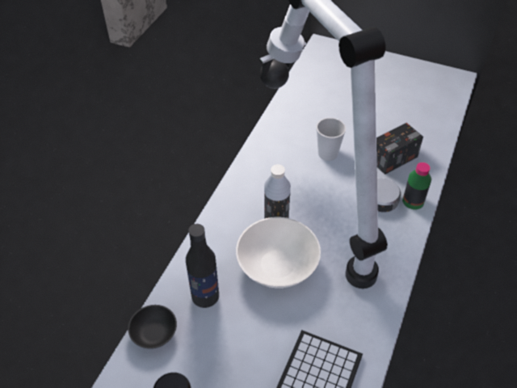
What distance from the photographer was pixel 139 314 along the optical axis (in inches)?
48.86

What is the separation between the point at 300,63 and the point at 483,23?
0.52 metres

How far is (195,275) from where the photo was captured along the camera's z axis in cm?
118.2

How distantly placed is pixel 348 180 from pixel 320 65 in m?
0.46

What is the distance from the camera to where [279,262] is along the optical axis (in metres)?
1.34

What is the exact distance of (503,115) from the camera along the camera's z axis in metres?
2.59

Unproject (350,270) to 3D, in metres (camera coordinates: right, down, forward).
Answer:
(0.198, 0.163, 1.293)

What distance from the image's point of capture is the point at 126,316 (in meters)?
1.97

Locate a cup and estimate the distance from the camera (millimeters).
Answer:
(329, 144), 1496 millimeters

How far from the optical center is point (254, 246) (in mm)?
1357

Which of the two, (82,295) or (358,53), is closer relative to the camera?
(358,53)

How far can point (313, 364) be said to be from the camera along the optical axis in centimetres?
117.3

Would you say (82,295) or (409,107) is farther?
(82,295)

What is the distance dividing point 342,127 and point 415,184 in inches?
9.74

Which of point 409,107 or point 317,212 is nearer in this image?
point 317,212

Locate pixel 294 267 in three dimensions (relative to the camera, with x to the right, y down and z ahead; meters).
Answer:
(0.079, 0.161, 1.336)

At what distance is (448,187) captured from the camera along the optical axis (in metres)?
2.32

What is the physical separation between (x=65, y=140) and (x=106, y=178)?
0.962ft
